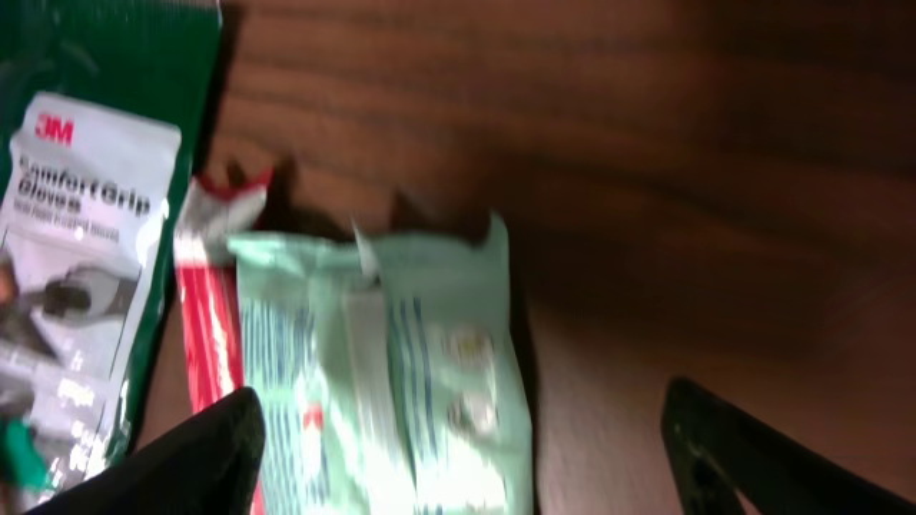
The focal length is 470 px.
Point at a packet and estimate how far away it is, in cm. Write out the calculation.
Position in the image: (382, 376)
Edges: (246, 382), (517, 366)
Size in pixels = sqrt((517 - 246)**2 + (382 - 366)**2) = 271 px
Real size ~ 7.2 cm
Distance = focal length * real size / size in pixels = 470 * 7.2 / 271 = 12.5 cm
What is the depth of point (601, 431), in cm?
12.9
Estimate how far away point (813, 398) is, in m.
0.117
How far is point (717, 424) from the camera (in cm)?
7.6
